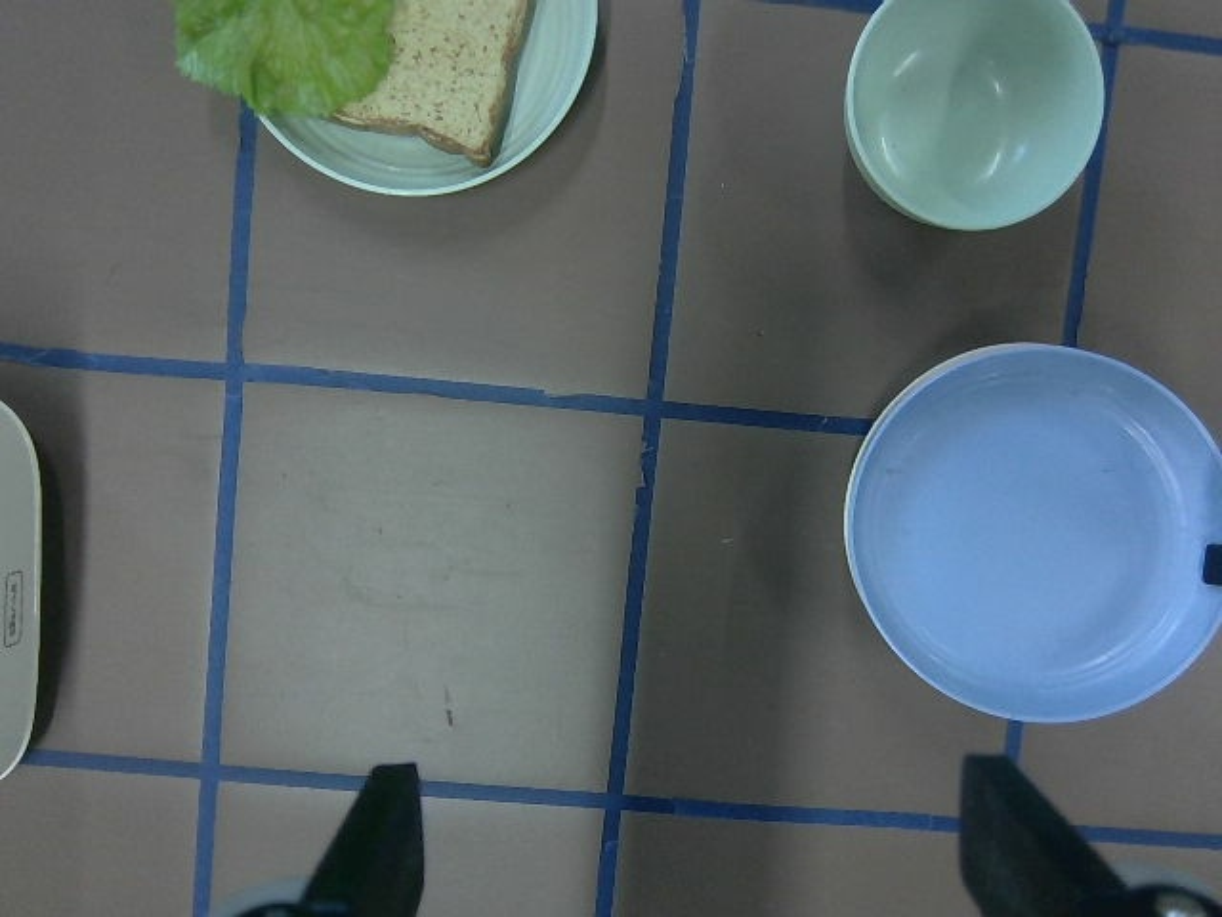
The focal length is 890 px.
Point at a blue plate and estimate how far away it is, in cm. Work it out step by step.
Pixel: (1041, 526)
Edge pixels: (1032, 344), (1032, 723)
Apparent size = 723 - 344 = 379 px
Real size ~ 21.2 cm
Distance from the camera = focal length * real size / apparent size = 890 * 21.2 / 379 = 49.8 cm
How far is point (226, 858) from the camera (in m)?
0.530
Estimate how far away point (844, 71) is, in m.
0.505
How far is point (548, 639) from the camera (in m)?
0.525
